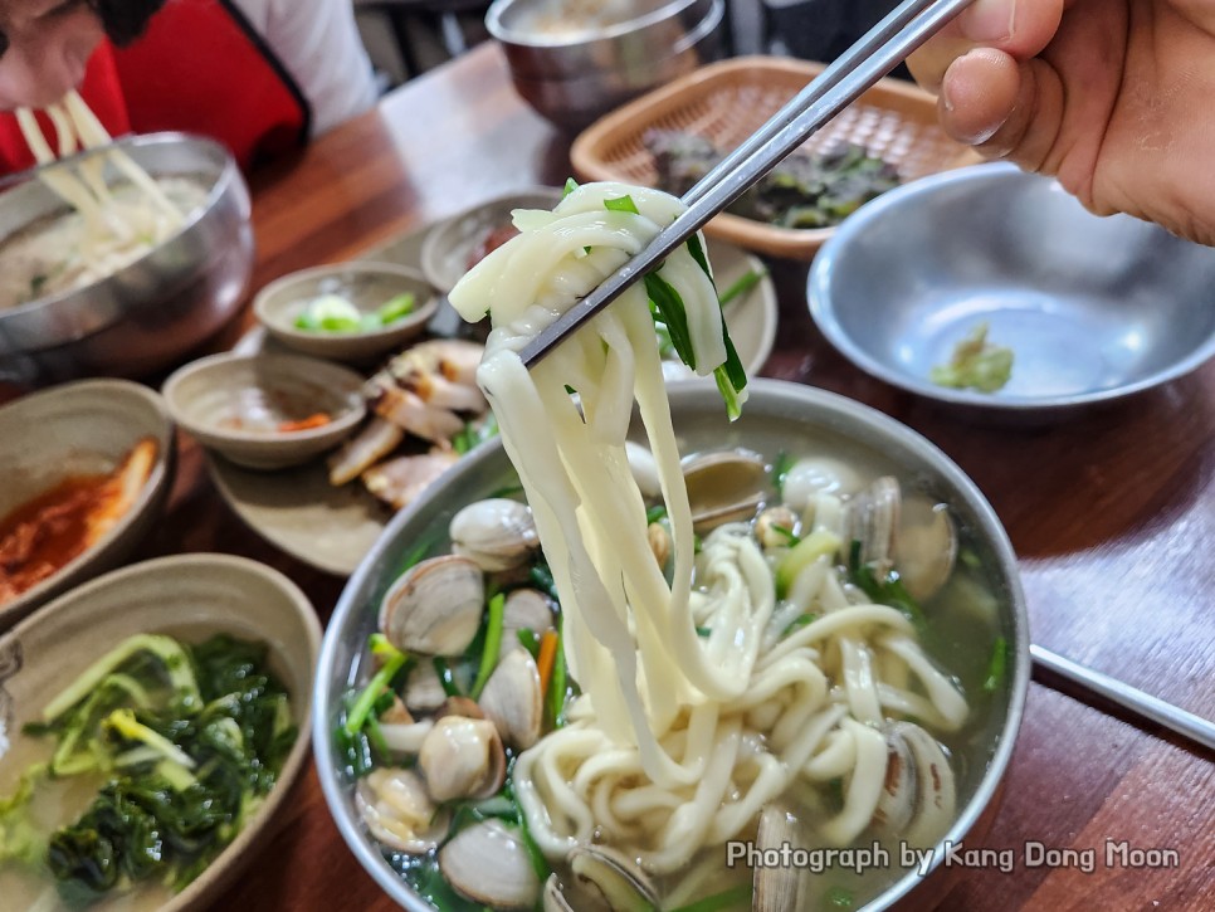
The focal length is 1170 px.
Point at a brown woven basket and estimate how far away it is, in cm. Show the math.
Location: (743, 113)
Opposite edges: (574, 144), (966, 147)
Size in pixels = sqrt((966 - 574)^2 + (147 - 144)^2) = 392 px
Real size ≈ 20.3 cm
Depth = focal length * real size / size in pixels = 1170 * 20.3 / 392 = 60.6 cm
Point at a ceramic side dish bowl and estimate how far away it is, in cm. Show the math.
Location: (266, 406)
Opposite edges: (165, 401), (364, 411)
Size in pixels = sqrt((364 - 165)^2 + (411 - 401)^2) = 199 px
Real size ≈ 8.6 cm
Depth = focal length * real size / size in pixels = 1170 * 8.6 / 199 = 50.6 cm
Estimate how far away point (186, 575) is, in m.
0.414
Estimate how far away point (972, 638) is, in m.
0.354
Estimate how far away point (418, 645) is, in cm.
37.8
